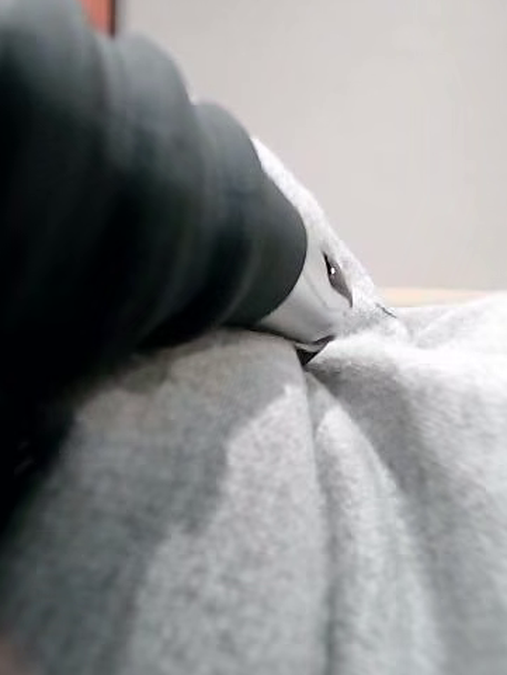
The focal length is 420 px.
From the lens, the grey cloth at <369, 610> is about 6.5 cm away.
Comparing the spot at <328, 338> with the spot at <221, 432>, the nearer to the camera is the spot at <221, 432>.
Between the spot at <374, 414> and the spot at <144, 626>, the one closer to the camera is the spot at <144, 626>.
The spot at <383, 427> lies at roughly 7.5 cm from the camera.
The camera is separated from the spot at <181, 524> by 5.9 cm.
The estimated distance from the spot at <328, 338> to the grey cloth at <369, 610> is 5.0 cm.
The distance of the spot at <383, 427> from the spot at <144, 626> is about 4.8 cm.
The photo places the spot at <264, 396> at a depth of 6.9 cm.
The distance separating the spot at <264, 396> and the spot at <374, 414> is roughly 2.3 cm.
